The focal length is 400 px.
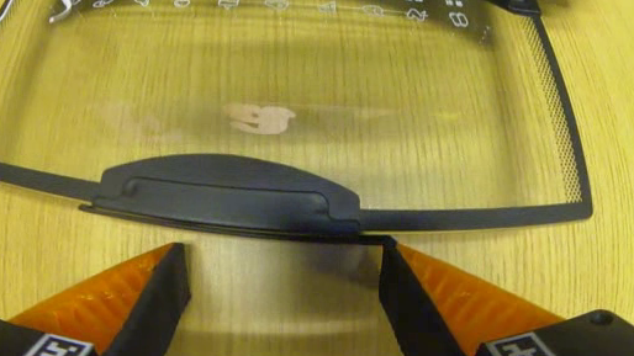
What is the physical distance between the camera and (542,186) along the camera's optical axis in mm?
166

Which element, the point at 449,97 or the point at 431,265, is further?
the point at 449,97

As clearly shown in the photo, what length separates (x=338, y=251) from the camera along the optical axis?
0.156 m

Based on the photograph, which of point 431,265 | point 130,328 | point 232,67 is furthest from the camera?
point 232,67

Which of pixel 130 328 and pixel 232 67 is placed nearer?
pixel 130 328

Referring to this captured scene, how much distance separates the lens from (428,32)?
18.1cm

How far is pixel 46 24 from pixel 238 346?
20.7 cm

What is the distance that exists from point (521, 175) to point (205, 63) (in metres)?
0.157

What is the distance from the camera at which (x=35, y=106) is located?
0.510 ft

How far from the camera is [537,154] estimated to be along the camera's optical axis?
17.0 cm

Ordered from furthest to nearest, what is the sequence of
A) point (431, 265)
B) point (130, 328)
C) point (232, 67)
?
1. point (232, 67)
2. point (431, 265)
3. point (130, 328)

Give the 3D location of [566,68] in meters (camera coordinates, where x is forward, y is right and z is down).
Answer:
(0.184, 0.143, -0.061)

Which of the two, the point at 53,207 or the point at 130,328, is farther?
the point at 53,207

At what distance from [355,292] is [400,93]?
0.328 feet

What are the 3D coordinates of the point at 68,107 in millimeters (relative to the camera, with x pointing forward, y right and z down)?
(158, -116, -32)

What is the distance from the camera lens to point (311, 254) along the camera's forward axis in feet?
0.508

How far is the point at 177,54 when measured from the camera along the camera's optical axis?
169 millimetres

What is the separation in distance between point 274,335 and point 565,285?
130 mm

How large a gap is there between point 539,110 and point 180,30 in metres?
0.186

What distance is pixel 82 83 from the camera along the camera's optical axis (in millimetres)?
161

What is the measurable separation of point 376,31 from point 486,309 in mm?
149

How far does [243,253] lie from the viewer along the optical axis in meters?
0.152

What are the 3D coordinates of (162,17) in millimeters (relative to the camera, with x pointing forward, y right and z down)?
(172, -78, -89)
